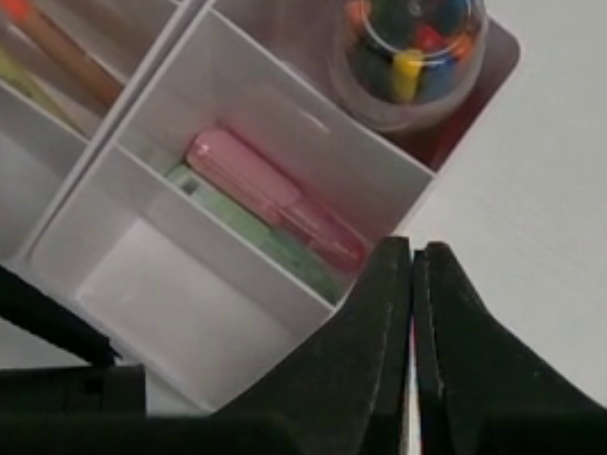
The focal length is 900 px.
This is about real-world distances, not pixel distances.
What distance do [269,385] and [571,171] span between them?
0.349 metres

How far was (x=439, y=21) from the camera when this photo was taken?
0.831 ft

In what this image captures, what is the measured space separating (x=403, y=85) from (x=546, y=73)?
189 millimetres

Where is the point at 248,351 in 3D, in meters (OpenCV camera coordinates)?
(-0.021, 0.050, 0.380)

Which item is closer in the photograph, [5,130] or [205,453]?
[205,453]

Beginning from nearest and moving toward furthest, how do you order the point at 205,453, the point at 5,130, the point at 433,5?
the point at 205,453, the point at 433,5, the point at 5,130

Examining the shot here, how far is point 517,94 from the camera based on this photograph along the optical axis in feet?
1.374

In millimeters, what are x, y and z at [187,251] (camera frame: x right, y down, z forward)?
(-47, 9, 383)

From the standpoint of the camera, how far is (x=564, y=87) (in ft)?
1.383

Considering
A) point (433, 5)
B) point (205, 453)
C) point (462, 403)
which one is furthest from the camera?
point (433, 5)

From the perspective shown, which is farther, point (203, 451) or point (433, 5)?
point (433, 5)

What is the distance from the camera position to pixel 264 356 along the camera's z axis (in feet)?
1.248

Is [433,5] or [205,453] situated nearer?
[205,453]

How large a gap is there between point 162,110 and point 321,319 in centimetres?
9.3

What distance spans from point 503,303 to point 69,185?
0.193 m

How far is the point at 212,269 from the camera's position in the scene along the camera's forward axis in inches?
15.07

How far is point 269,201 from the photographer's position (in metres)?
0.376

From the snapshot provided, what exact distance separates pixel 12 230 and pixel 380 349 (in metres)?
0.314

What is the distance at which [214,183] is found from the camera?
1.252 feet

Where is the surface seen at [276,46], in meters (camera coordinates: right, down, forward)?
(-0.011, -0.078, 0.386)

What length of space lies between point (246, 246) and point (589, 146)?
197 mm

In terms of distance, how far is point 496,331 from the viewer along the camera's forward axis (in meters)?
0.101

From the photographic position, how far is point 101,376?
0.503 ft
